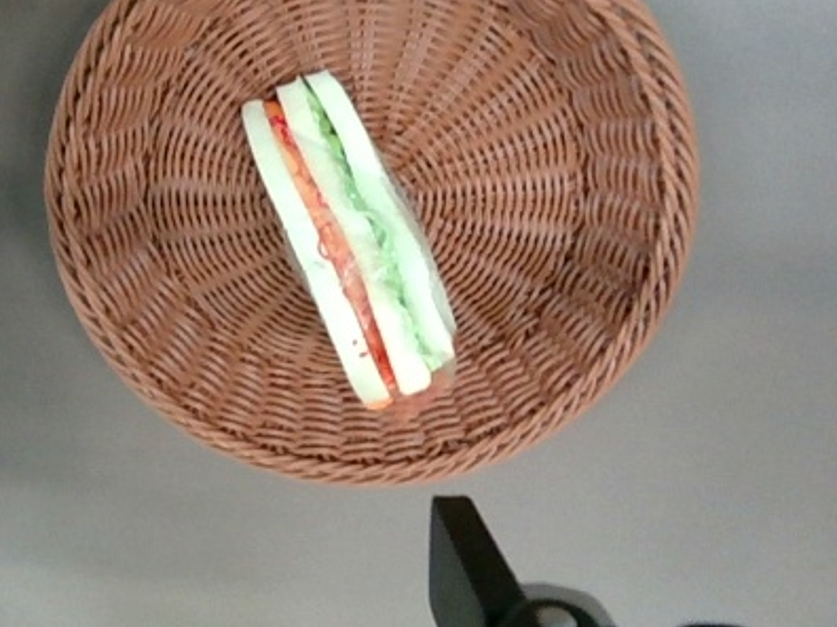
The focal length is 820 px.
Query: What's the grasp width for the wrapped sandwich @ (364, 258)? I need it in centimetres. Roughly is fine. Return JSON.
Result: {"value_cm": 5}
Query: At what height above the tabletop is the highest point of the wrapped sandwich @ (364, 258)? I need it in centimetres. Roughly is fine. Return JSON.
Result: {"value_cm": 13}
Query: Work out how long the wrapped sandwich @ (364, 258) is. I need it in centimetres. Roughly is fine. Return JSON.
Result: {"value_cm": 15}
